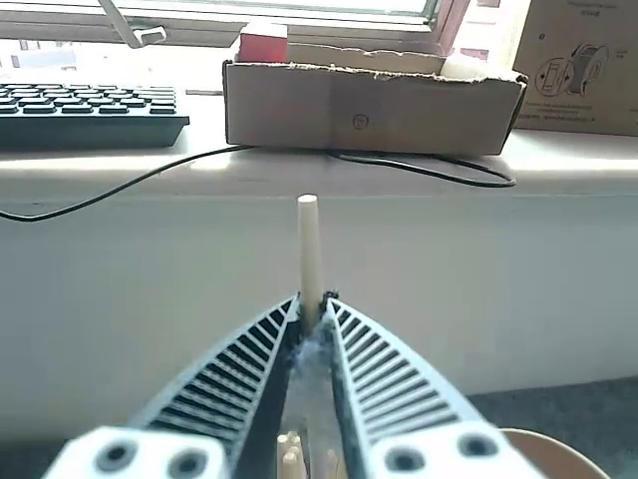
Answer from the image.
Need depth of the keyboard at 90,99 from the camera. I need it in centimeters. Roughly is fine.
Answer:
28 centimeters.
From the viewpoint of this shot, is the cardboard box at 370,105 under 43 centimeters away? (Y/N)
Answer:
Y.
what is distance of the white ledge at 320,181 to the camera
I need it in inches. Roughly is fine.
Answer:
11 inches.
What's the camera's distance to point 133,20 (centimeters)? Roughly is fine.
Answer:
53 centimeters.
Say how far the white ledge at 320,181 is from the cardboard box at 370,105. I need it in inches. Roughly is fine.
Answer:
2 inches.
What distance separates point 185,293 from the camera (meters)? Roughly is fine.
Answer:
0.34 meters.
